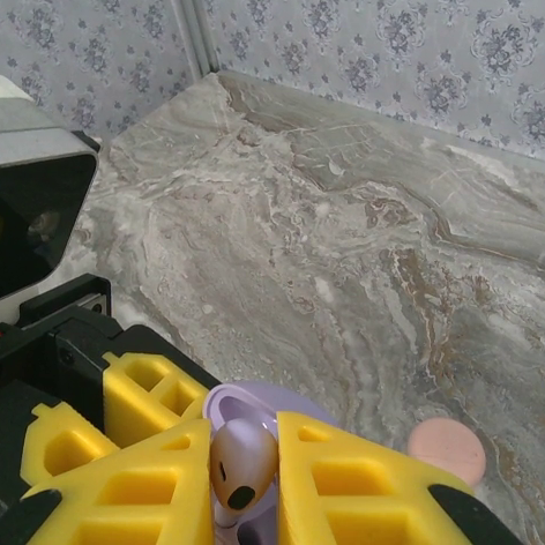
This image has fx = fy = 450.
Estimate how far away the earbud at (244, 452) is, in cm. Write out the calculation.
True span ~ 1.6 cm
Opposite edges: (244, 419), (244, 513)
Span in the image = 513 - 419 = 94 px
Distance = focal length * true span / span in the image = 450 * 1.6 / 94 = 7.7 cm
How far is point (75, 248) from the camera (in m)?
0.545
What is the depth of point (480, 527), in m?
0.054
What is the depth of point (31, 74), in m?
0.624
